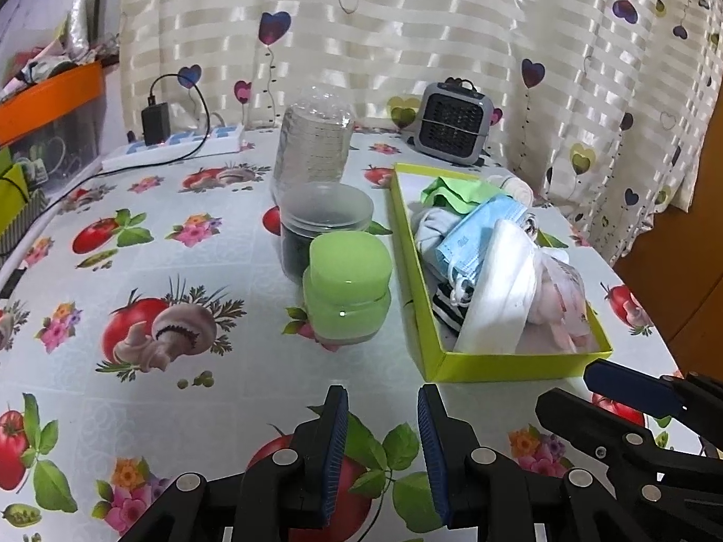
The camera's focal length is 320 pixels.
The distance between the lens and the green-lidded jar seen at [349, 286] is 17.6 cm.
The real-world distance between the blue face mask seen at [478, 242] and the lime green box seen at [517, 362] is approximately 8.9 cm.
Of the power strip seen at [181, 145] and the blue face mask seen at [478, 242], the one in front from the camera's view is the blue face mask.
Between the small grey heater seen at [454, 118] and the lime green box seen at [517, 362], the one lying at greater depth is the small grey heater.
